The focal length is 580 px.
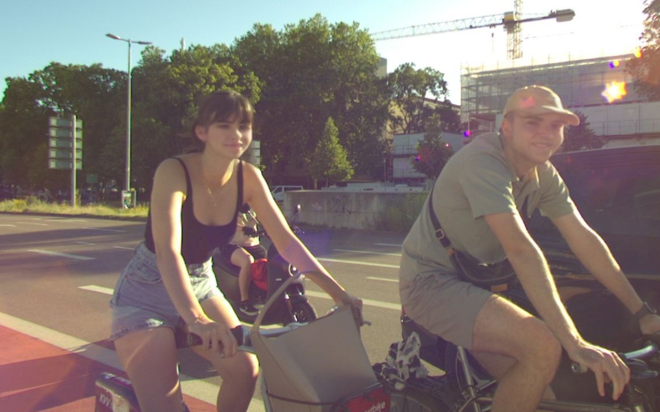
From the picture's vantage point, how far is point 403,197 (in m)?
1.89

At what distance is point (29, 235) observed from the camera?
1959 centimetres

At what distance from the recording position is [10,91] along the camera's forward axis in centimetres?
8106

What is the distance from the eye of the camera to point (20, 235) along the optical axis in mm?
19494

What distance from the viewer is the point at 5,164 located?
7862 centimetres

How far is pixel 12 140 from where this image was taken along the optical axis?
3201 inches

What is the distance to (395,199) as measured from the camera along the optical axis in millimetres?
1982
